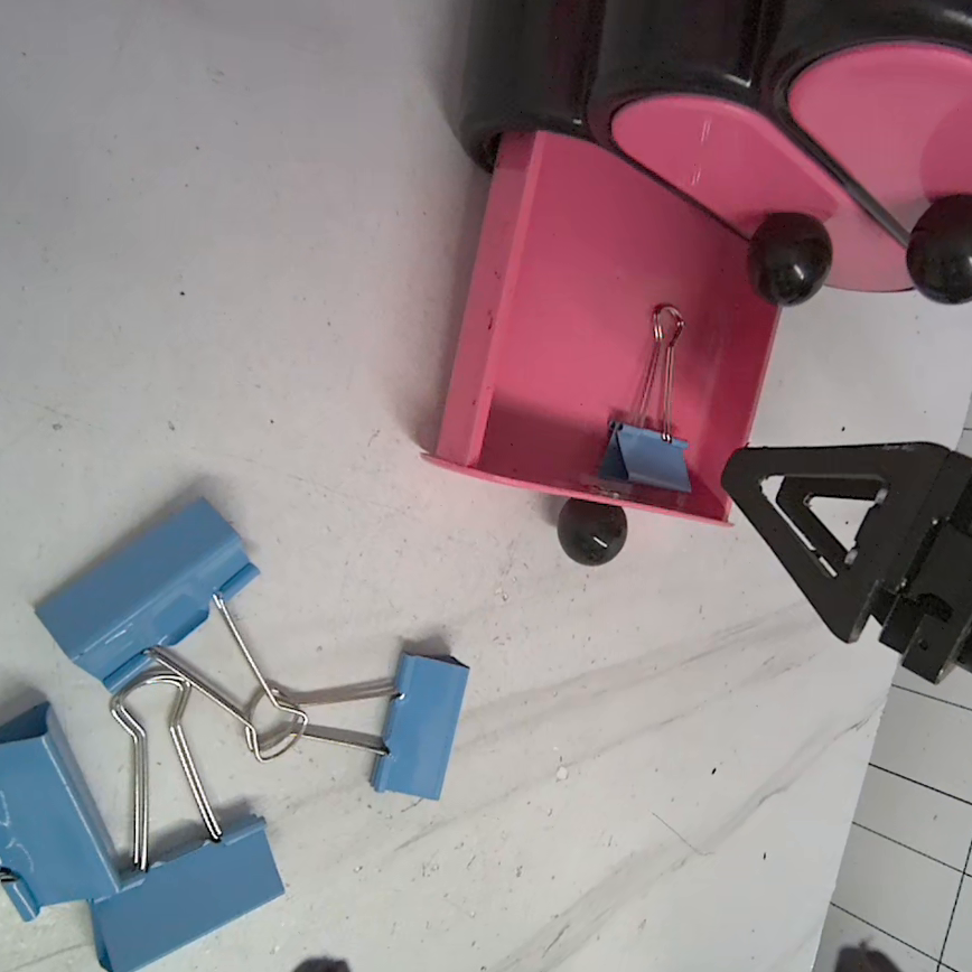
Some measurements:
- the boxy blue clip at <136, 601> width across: 0.031 metres.
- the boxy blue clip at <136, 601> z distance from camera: 0.209 metres.
